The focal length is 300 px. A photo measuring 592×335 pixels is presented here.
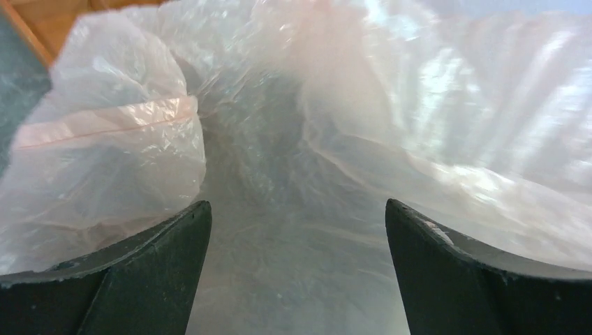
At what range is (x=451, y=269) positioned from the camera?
83mm

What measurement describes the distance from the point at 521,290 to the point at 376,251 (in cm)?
15.8

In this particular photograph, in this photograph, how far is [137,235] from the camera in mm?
97

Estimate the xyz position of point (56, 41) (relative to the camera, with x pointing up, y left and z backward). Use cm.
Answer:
(15.2, 29.3, -35.8)

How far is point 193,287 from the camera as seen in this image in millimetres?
123

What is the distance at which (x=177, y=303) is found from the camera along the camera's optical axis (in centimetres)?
10.7

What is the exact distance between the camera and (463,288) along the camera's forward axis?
77 millimetres

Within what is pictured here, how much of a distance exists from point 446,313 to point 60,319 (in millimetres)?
94

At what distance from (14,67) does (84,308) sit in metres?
0.419

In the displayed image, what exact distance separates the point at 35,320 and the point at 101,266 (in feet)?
0.061

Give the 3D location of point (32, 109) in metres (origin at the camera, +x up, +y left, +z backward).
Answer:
(0.068, 0.307, -0.341)

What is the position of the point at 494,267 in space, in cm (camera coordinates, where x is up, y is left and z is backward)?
(-2.2, -4.4, -6.7)

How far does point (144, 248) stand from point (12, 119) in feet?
1.229

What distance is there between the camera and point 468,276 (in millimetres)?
75

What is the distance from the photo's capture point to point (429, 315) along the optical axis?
0.319 feet

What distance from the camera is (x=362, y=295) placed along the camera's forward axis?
20.0cm

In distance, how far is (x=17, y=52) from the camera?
34.2 centimetres
